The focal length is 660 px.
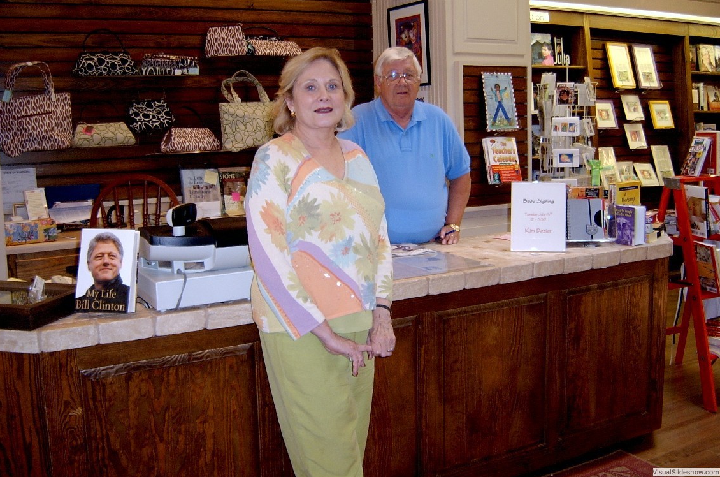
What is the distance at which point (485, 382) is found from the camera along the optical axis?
8.51 feet

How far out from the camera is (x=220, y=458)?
6.84 ft

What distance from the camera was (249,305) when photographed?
2.07m

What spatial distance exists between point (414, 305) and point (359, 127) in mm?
1206

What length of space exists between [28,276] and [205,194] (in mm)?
1276

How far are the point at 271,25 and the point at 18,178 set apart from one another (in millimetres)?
2138

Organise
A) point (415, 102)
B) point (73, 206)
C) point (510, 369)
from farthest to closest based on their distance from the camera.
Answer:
1. point (73, 206)
2. point (415, 102)
3. point (510, 369)

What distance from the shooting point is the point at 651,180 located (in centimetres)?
705

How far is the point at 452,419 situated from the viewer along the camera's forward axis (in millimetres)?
2526

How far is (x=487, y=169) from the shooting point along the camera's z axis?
497 cm

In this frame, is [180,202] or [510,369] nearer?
[510,369]

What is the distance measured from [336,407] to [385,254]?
1.60 feet

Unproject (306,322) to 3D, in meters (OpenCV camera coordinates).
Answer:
(-0.14, 0.22, 1.74)

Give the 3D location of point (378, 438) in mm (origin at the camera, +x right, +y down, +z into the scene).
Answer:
(68, 718, 2359)

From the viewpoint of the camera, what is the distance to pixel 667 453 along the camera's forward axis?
9.90 ft

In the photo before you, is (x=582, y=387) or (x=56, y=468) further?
(x=582, y=387)

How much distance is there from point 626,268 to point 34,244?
10.8 ft

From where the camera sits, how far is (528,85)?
5105mm

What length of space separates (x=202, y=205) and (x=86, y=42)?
1.33m

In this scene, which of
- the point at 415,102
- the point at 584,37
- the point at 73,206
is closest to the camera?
the point at 415,102

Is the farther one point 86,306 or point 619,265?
point 619,265

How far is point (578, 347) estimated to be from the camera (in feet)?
9.27

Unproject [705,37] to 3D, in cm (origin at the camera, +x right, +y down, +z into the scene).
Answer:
(391, -227, 742)
